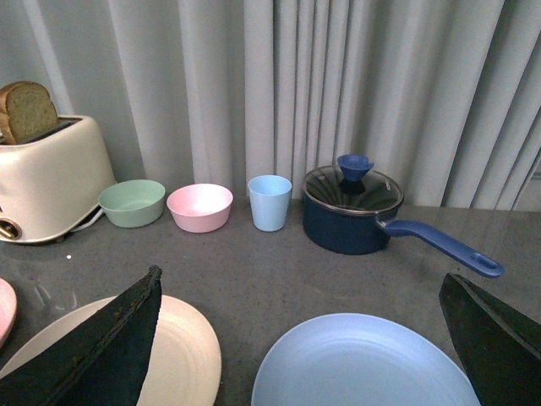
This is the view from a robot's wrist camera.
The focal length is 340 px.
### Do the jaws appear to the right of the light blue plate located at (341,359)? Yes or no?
No.

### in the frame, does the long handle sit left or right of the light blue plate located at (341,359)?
Right.

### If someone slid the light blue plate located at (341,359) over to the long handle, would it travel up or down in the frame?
Up.

